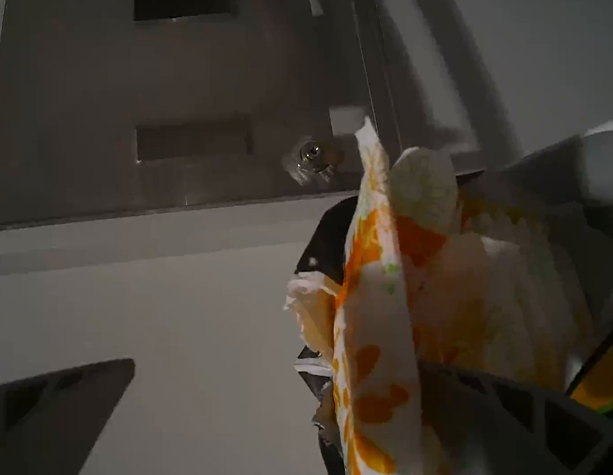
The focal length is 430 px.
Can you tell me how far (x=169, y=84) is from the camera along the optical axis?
0.321 metres

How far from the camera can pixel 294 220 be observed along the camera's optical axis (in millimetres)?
320

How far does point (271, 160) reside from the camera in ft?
1.039

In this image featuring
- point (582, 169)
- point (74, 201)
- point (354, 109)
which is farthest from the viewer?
point (354, 109)

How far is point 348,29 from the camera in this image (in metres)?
0.402

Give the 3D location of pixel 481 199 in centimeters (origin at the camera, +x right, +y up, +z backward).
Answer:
(7.5, 1.6, -18.5)

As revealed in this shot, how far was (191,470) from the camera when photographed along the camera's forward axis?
607mm

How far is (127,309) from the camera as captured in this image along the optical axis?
24.34 inches

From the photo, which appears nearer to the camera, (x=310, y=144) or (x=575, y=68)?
(x=310, y=144)

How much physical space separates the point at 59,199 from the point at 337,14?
296 millimetres

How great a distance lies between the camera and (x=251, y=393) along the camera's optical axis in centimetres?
63.3

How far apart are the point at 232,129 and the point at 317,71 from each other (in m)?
0.085

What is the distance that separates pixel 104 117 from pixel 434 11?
33.5 centimetres

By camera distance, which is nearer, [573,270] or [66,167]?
[573,270]

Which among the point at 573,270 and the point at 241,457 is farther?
the point at 241,457

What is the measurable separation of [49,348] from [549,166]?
669mm

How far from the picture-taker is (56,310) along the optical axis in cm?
60.2

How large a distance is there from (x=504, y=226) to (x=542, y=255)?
0.019m

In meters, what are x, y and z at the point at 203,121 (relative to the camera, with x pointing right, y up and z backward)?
(-0.076, 0.088, -0.317)

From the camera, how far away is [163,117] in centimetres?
31.4

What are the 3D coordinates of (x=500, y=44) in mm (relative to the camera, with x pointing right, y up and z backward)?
(201, 197, -432)

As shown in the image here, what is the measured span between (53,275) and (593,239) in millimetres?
665

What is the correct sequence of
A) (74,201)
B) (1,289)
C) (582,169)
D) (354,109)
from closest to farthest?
(582,169), (74,201), (354,109), (1,289)
